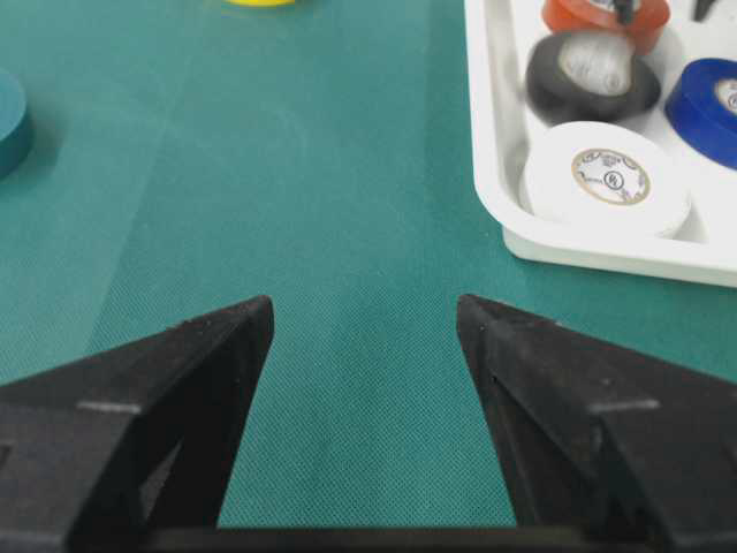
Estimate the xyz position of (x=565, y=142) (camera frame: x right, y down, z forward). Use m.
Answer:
(0.093, -0.067, 0.345)

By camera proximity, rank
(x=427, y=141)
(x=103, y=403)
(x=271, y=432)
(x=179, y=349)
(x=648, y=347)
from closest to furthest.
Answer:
(x=103, y=403), (x=179, y=349), (x=271, y=432), (x=648, y=347), (x=427, y=141)

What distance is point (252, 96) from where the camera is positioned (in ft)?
1.240

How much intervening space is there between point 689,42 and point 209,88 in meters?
0.292

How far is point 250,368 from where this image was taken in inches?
5.43

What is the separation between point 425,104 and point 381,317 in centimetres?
14.0

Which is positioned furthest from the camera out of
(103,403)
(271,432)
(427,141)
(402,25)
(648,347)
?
(402,25)

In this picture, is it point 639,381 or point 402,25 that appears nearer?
point 639,381

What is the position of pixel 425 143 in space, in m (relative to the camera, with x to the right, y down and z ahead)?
(0.030, -0.071, 0.369)

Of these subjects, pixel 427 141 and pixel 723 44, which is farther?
pixel 723 44

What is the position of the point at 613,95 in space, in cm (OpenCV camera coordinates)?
(12.4, -9.6, 37.2)

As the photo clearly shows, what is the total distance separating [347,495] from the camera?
0.253 meters

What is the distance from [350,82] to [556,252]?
151 mm

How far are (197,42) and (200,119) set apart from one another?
2.53 inches

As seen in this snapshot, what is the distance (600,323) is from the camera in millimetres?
309

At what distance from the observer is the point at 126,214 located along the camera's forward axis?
320mm

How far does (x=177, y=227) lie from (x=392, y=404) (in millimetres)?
121

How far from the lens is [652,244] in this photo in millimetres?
297

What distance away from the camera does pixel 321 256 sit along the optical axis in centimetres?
31.7

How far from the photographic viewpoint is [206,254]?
312 mm

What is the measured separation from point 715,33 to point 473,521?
1.199 feet

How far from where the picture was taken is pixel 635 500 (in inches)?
3.41

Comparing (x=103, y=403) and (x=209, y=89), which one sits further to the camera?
(x=209, y=89)
